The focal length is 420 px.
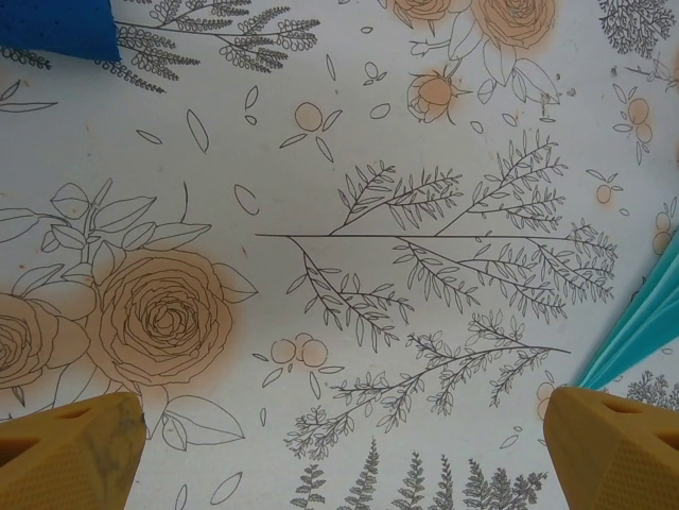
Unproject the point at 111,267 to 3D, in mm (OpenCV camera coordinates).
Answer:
(-64, 3, 119)

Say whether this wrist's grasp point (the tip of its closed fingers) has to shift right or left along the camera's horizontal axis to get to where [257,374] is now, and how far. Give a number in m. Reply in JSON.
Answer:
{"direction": "left", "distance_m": 0.027}

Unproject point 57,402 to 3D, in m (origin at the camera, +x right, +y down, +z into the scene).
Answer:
(-0.077, 0.041, 0.116)

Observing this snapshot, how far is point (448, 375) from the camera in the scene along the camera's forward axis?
0.16m

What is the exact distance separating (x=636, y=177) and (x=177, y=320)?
0.20 metres

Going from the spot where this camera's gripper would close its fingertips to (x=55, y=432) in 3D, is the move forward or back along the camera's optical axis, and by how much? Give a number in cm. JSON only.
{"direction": "back", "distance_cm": 2.1}

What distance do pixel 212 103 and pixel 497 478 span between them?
0.17 m

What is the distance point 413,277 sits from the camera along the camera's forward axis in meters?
0.15

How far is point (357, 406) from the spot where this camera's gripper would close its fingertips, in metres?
0.05

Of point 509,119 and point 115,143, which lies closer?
point 115,143

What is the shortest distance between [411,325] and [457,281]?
25 millimetres

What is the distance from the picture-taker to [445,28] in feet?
0.49

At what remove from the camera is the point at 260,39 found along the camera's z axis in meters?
0.13

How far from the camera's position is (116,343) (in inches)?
4.72

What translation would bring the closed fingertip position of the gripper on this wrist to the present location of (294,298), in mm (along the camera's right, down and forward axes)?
(-15, -21, 43)

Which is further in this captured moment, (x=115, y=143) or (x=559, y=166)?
(x=559, y=166)

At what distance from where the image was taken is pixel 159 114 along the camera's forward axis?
0.12 metres

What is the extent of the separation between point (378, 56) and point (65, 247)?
0.12 metres

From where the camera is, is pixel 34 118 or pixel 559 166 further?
pixel 559 166

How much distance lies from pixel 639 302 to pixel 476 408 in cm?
9.4

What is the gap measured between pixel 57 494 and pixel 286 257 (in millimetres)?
83

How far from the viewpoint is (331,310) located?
0.14 metres

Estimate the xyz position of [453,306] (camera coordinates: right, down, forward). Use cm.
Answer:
(4.4, 1.9, 15.6)

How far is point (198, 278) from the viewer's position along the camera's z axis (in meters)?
0.13

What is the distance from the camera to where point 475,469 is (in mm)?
162
